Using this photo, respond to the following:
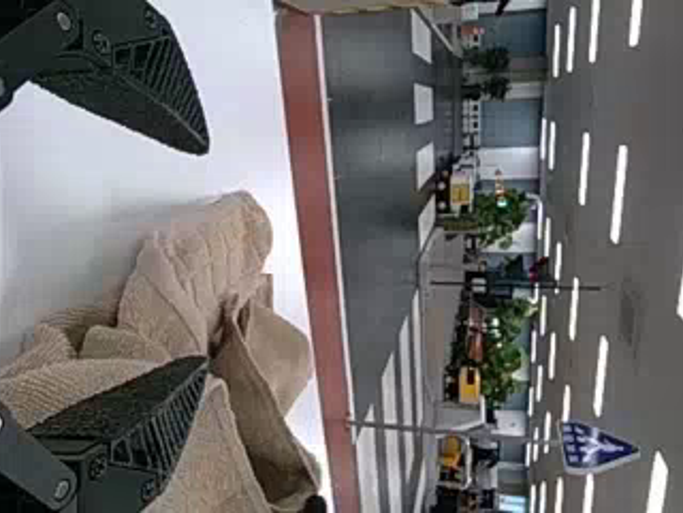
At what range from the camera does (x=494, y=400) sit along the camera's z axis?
9888 millimetres

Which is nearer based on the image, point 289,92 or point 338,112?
point 289,92

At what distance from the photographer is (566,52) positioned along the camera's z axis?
31.172ft

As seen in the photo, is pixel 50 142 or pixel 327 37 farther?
pixel 327 37

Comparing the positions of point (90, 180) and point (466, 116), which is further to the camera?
point (466, 116)

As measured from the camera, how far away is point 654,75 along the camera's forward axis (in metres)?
4.46

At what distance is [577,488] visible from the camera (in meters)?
7.60

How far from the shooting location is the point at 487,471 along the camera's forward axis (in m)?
9.77

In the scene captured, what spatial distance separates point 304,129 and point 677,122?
3504 millimetres

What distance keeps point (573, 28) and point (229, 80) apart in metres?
10.59

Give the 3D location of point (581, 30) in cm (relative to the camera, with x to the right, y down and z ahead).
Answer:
(438.5, -412.2, 799.6)

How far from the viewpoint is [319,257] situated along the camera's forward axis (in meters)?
2.95

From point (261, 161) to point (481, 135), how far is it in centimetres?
1428.4

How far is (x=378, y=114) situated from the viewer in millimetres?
4348

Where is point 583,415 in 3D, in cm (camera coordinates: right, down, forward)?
(402.9, 265.2, 731.9)

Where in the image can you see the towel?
(197, 278)

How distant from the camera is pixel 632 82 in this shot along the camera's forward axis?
518.9 centimetres

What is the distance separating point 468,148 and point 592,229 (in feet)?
23.88
